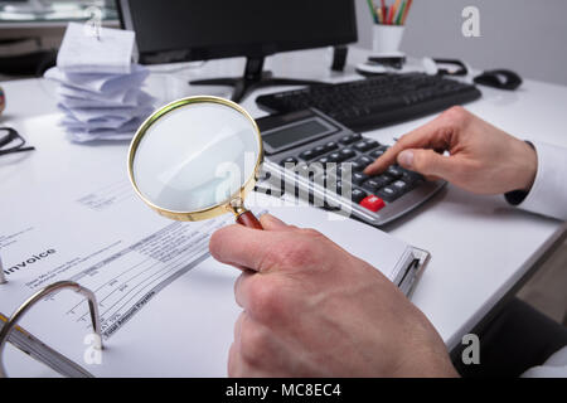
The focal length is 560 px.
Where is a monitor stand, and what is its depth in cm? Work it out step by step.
Position in the image: (252, 79)
Endpoints: (190, 82), (323, 82)
Span in the image = 323 - 190 = 133 px
Physical span ≈ 21.2 cm
Distance = focal length · physical span / span in the image = 560 · 21.2 / 133 = 89.3 cm
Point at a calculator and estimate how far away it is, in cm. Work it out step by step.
Position in the image: (337, 169)
Endpoints: (256, 121), (420, 204)
Span in the image = √((420 - 256)² + (204 - 121)²) = 184 px
Physical span ≈ 18.7 cm
Distance = focal length · physical span / span in the image = 560 · 18.7 / 184 = 56.9 cm
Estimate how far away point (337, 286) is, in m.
0.386
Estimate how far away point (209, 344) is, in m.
0.391
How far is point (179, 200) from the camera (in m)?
0.438
